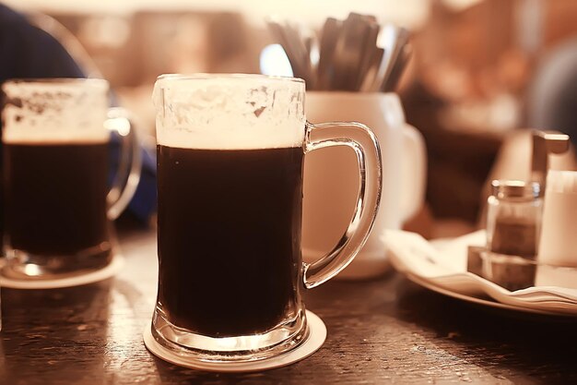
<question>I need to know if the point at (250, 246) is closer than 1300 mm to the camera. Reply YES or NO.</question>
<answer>YES.</answer>
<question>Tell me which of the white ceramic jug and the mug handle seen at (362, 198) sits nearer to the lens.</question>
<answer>The mug handle.</answer>
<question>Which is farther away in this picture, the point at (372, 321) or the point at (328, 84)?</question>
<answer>The point at (328, 84).</answer>
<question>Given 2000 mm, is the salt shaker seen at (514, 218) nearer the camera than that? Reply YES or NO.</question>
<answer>YES.</answer>
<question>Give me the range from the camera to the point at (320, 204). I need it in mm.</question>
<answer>Approx. 676 mm.</answer>
